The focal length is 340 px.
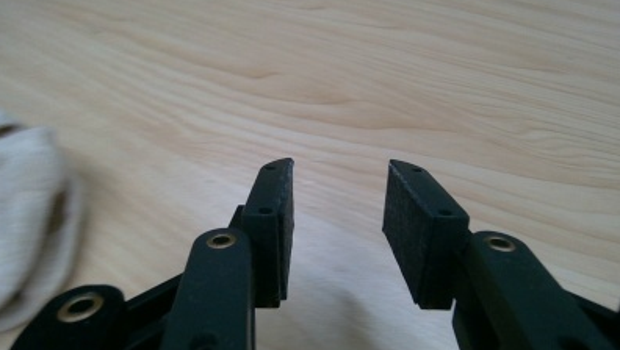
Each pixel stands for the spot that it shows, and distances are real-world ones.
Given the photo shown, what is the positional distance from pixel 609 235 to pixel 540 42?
166mm

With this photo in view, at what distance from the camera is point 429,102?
0.649 ft

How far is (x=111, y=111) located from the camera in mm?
184

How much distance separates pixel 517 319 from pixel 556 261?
0.11 metres

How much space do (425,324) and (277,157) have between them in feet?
0.32

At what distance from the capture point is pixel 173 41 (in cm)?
22.9

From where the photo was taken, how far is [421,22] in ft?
0.85

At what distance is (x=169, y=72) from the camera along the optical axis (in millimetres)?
207

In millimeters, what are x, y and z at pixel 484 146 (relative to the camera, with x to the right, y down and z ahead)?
(91, -15, 176)

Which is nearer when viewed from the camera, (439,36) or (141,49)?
(141,49)

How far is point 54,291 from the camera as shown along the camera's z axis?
0.394 ft

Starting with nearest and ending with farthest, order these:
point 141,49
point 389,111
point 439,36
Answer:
point 389,111 → point 141,49 → point 439,36

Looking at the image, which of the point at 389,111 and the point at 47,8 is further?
the point at 47,8

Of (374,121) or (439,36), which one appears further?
(439,36)

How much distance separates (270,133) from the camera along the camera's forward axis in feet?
0.58

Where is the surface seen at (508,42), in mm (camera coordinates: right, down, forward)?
(144, -96, 245)

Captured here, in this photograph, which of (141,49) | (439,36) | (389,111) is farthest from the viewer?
(439,36)

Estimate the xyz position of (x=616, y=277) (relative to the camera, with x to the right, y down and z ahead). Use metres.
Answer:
(0.121, 0.041, 0.133)

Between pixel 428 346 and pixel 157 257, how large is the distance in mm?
104

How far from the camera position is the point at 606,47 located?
0.25 meters

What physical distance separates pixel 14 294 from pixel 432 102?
0.21 metres

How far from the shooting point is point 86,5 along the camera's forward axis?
25.7 centimetres

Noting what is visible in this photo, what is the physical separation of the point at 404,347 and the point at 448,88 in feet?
0.51
